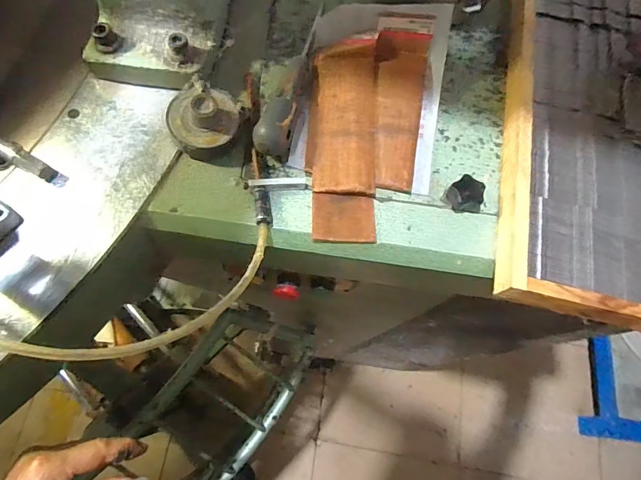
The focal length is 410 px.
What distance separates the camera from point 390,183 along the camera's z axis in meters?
0.386

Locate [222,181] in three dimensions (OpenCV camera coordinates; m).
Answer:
(-0.090, -0.053, 0.372)

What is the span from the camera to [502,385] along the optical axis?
1.568 metres

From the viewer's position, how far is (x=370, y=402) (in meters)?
1.539

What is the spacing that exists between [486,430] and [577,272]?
4.582ft

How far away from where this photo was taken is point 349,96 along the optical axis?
406mm

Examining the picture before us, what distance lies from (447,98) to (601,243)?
195 millimetres

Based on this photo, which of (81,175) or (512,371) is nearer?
(81,175)

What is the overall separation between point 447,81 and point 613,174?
7.04 inches

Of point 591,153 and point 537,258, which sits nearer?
point 537,258

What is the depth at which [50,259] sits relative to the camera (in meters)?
0.328

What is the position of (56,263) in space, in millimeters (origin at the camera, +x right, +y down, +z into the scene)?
(-220, 19, 327)

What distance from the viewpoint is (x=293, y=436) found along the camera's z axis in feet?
4.760

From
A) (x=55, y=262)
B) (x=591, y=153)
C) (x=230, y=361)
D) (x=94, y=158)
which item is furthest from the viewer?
(x=230, y=361)

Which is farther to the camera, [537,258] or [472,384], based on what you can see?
[472,384]

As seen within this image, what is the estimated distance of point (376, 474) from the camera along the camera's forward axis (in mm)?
1464

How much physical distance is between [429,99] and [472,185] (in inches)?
4.02

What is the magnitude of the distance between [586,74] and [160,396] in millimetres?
614

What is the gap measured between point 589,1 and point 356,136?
33.5 cm

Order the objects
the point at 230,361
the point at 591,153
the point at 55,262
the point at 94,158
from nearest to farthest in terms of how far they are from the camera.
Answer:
the point at 55,262, the point at 94,158, the point at 591,153, the point at 230,361

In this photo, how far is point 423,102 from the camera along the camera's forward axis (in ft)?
1.384

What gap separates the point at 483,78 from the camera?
1.501 ft

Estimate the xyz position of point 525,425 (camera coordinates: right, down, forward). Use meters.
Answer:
(0.721, 0.660, 1.550)
